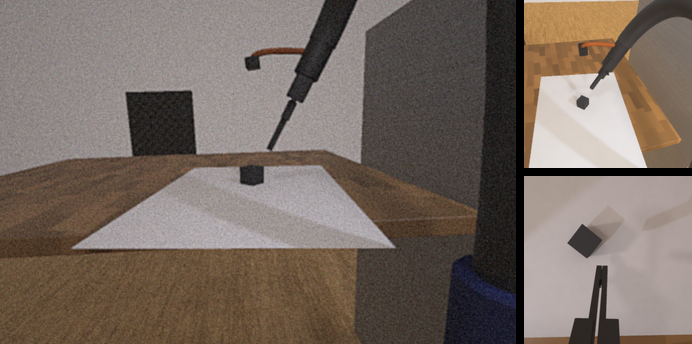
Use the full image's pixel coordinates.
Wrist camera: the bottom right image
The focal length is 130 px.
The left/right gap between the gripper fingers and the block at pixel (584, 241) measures 3.1 centimetres to the left.
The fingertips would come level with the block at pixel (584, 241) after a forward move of 4.8 centimetres.
